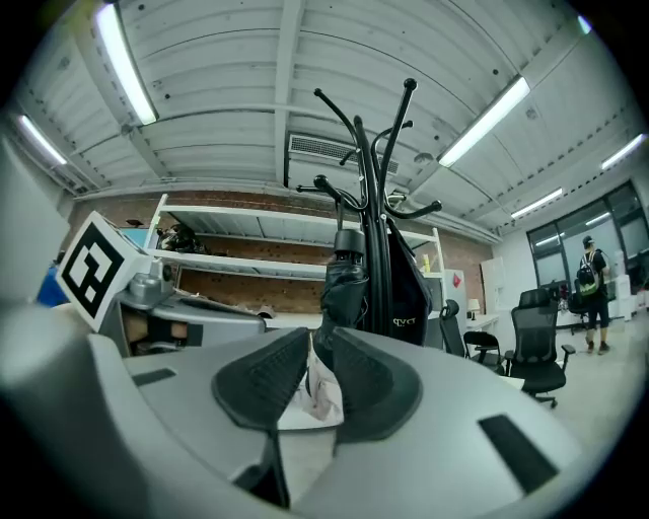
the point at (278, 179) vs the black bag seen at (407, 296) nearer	the black bag seen at (407, 296)
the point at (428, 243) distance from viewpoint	167 centimeters
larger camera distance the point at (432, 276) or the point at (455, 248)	the point at (455, 248)
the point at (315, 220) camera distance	128 centimeters
